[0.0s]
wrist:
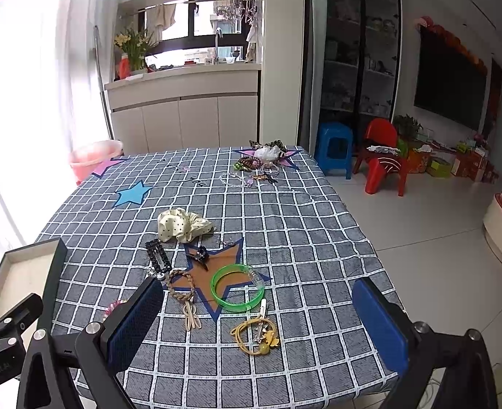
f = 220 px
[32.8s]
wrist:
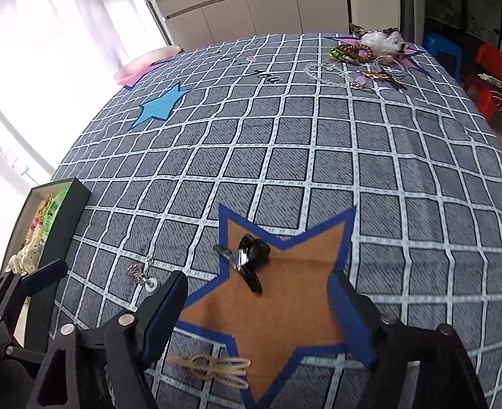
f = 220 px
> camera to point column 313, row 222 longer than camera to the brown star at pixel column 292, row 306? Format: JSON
{"estimate": true}
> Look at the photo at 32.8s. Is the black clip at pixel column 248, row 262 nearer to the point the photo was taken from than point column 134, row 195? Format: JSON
{"estimate": true}
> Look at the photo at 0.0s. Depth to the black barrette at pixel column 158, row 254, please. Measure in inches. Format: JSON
{"estimate_in": 14.1}
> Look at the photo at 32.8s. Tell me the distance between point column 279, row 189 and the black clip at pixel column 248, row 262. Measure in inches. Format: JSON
{"estimate_in": 2.7}
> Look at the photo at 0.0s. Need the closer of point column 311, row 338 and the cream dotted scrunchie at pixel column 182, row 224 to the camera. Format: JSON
{"estimate": "point column 311, row 338"}
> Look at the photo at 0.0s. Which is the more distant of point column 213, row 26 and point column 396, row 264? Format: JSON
{"estimate": "point column 213, row 26"}
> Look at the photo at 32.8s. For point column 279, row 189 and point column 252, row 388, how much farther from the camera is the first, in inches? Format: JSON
{"estimate_in": 3.0}
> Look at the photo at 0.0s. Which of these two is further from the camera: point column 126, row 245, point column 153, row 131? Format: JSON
{"estimate": "point column 153, row 131"}
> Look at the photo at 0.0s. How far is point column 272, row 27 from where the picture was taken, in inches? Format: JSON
{"estimate_in": 44.5}
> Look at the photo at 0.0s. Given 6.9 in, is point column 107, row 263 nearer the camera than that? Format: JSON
{"estimate": false}
